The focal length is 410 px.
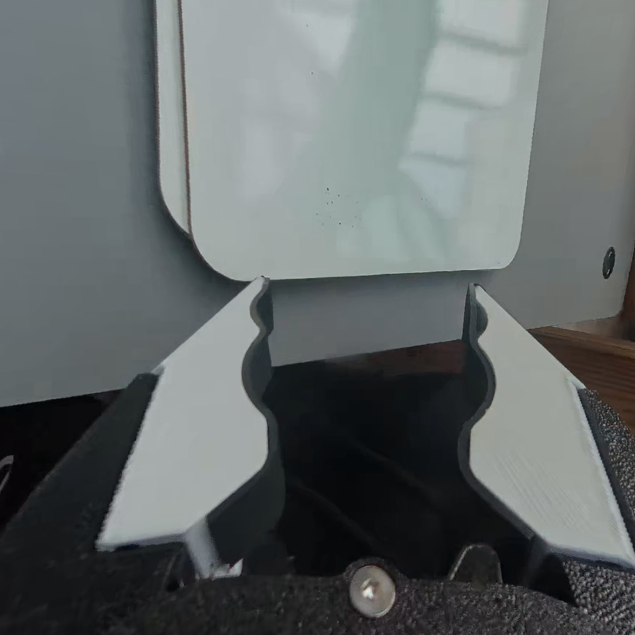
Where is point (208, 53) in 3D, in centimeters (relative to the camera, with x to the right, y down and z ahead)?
(-3.6, -9.1, 15.0)

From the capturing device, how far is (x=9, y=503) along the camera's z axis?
340 millimetres

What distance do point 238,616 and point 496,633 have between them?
3.1 centimetres

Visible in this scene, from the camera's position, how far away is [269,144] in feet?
0.549

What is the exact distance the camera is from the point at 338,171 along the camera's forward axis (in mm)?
188

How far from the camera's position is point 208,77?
0.151m

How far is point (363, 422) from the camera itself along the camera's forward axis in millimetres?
228

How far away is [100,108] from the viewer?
14.0cm

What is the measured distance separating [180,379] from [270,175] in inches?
4.07

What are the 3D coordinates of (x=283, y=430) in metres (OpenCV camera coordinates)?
(-0.015, 0.060, 0.217)

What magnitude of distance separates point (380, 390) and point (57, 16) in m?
0.206

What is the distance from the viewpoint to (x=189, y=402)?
0.089 metres

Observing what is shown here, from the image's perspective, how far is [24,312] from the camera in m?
0.138

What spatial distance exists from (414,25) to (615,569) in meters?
0.230

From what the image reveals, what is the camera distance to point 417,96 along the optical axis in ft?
0.678

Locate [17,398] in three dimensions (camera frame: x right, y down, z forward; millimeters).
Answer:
(-92, 26, 141)
